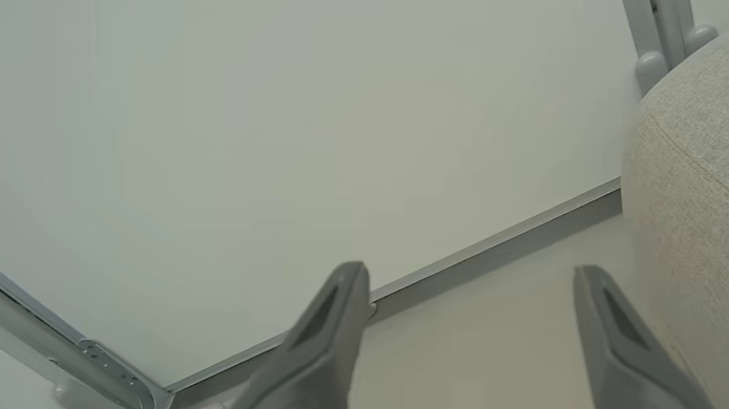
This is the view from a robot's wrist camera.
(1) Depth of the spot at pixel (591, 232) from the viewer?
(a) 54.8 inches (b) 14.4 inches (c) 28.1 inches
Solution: c
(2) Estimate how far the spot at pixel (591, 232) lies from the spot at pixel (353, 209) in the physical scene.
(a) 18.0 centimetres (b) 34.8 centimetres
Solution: b
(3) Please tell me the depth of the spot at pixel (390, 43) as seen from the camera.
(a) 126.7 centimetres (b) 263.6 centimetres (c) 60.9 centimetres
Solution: c
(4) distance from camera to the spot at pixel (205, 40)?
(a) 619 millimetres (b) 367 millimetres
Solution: a
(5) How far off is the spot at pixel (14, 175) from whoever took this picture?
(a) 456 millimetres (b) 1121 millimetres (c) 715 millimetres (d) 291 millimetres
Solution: c
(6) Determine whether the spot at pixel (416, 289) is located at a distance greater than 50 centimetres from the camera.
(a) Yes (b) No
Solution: a
